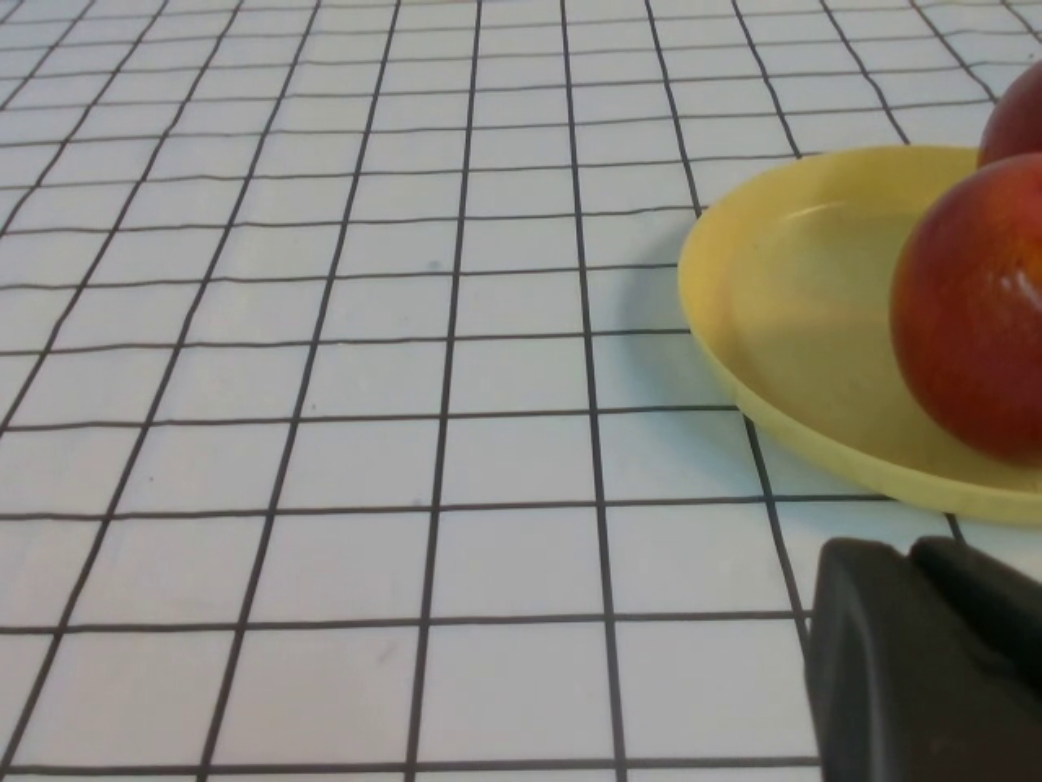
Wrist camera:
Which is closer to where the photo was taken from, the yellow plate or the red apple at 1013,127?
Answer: the red apple
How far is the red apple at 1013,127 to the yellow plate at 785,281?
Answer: approx. 84 mm
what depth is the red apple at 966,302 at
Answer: approx. 245 mm
